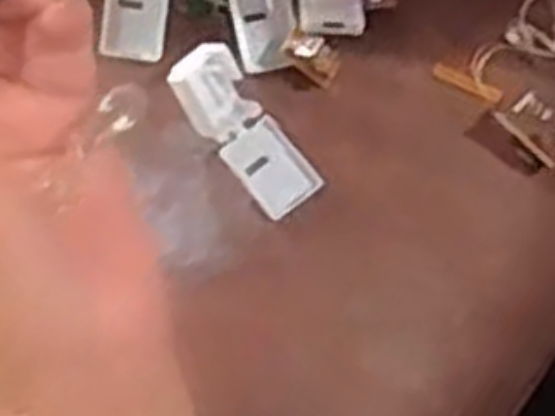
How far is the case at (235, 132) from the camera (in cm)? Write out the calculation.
Opposite edges: (185, 55), (296, 210)
Real span ≈ 5.8 cm
Span in pixels = √((296 - 185)² + (210 - 55)²) = 191 px
Focal length ≈ 1200 px
Distance = focal length · real span / span in pixels = 1200 · 5.8 / 191 = 36.4 cm
